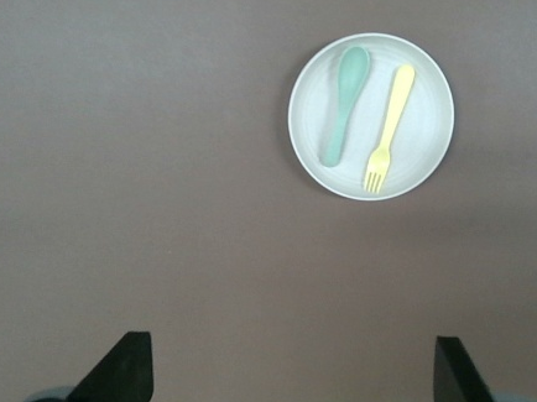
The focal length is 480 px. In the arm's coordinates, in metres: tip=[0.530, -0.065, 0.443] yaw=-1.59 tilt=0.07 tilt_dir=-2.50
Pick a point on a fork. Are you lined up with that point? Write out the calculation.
Fork: pixel (379, 161)
Going straight down, the gripper lands at: (300, 180)
Error right in the picture: about 0.098 m
Error up in the picture: about 0.024 m
Picture right, in the arm's axes = (cos(yaw), sin(yaw)) = (cos(-1.59), sin(-1.59)) = (-0.019, -1.000)
Picture up, in the arm's axes = (-sin(yaw), cos(yaw)) = (1.000, -0.019)
Move = error right * picture right + error up * picture up = 0.098 * (-0.019, -1.000) + 0.024 * (1.000, -0.019) = (0.022, -0.098) m
New position = tip + move = (0.530, -0.065) + (0.022, -0.098) = (0.552, -0.163) m
Length of the move = sqrt(0.022^2 + (-0.098)^2) = 0.100 m
Lined up (within 0.02 m)? 0.100 >= 0.02, so no
